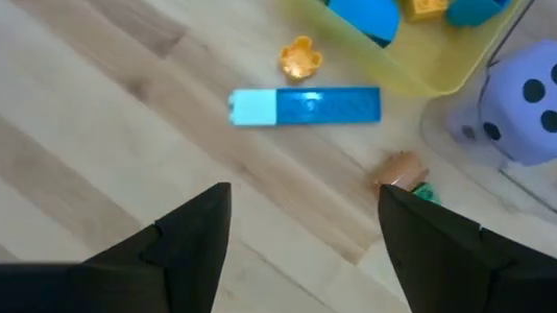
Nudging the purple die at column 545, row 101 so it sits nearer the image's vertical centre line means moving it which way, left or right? left
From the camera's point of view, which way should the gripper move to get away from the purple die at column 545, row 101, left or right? left
